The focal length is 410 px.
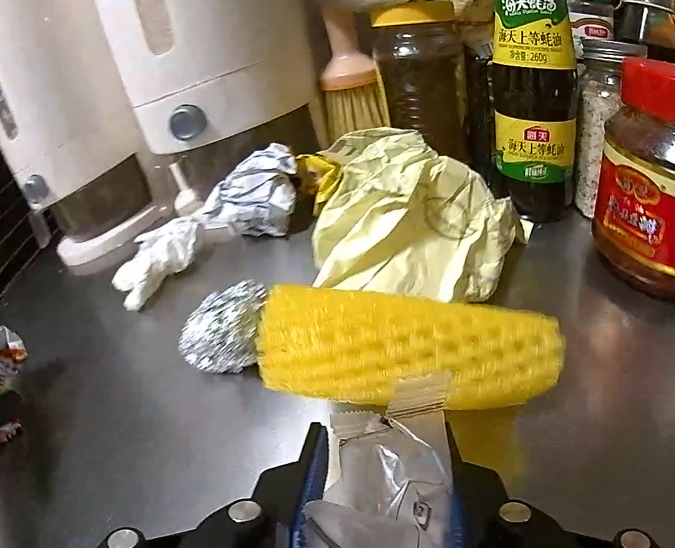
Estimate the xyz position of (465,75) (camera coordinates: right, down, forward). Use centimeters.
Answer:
(8.3, -13.9, 24.7)

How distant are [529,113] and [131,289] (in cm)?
26.2

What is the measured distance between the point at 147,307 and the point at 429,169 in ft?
0.644

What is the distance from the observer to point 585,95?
18.7 centimetres

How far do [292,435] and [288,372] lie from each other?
1.85 inches

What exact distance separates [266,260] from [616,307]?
204 mm

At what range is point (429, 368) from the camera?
4.48 inches

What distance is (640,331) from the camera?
0.493ft

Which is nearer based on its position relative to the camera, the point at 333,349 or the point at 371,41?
the point at 333,349

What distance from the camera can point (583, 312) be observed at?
168mm

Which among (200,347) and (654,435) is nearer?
(654,435)

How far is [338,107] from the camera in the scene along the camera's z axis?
0.973 feet

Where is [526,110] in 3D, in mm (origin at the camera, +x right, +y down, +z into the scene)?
(99, -93, 193)

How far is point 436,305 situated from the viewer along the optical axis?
12.2cm

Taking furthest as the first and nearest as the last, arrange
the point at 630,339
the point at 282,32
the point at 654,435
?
the point at 282,32
the point at 630,339
the point at 654,435

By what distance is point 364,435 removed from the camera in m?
0.106

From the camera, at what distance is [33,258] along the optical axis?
41.4 cm

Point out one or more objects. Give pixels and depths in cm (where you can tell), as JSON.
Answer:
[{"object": "foil ball", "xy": [224, 332], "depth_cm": 15.4}, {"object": "silver foil packet", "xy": [390, 497], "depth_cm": 8.6}, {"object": "white tissue", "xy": [158, 259], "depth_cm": 25.2}, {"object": "crumpled printed wrapper", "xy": [257, 193], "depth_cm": 25.6}, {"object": "yellow foam net sleeve", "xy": [410, 352]}]
